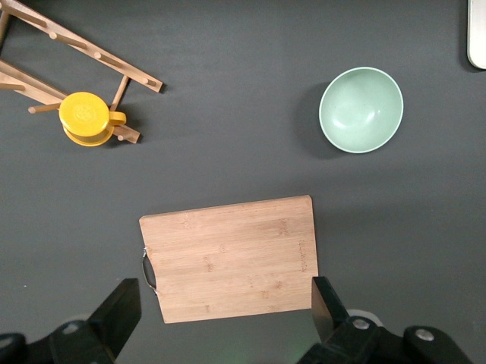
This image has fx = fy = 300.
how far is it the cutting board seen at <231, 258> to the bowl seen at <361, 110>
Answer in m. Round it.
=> ~0.37 m
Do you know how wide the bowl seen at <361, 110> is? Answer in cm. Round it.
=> ~14 cm
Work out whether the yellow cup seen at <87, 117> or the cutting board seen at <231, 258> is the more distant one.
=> the cutting board
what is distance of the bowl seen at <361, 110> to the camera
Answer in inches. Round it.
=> ~20 in
